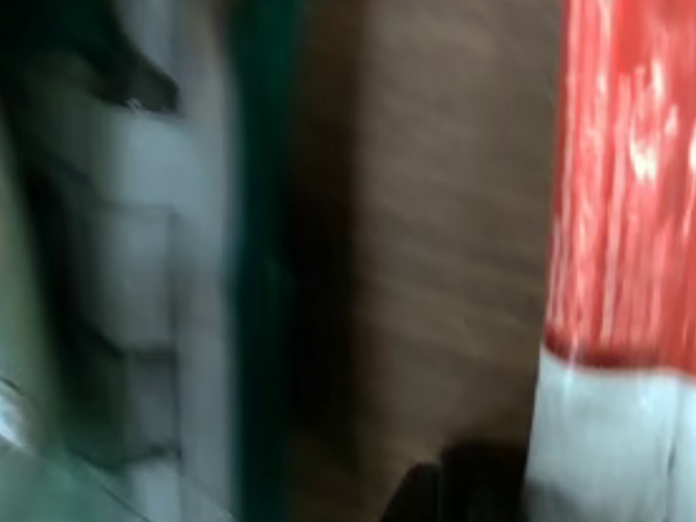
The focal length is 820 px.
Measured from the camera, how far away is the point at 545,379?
8.5 cm

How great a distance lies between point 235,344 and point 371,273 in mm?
17

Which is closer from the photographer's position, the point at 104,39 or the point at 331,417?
the point at 104,39

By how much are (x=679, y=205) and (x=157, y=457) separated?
0.058m

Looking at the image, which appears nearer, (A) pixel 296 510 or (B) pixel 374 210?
(B) pixel 374 210

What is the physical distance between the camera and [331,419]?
101mm

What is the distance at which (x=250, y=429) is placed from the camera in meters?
0.089

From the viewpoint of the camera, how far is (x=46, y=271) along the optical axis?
0.081 m

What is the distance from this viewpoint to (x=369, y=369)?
0.096m

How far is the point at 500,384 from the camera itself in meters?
0.091

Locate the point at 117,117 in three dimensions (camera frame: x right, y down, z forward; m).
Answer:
(-0.020, -0.013, 0.073)

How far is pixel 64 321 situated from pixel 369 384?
34 millimetres

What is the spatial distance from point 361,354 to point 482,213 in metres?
0.023

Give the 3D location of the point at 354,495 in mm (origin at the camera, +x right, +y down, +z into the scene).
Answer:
(1, 29, 105)

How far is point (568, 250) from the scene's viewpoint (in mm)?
78

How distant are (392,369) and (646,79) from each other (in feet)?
0.144

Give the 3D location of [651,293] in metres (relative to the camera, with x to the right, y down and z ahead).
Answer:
(0.029, 0.003, 0.077)

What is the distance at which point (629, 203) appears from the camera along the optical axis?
7.4 centimetres

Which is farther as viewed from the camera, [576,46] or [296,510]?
[296,510]

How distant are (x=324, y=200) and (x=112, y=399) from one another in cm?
2.9

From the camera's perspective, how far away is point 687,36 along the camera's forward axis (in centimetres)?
6.7
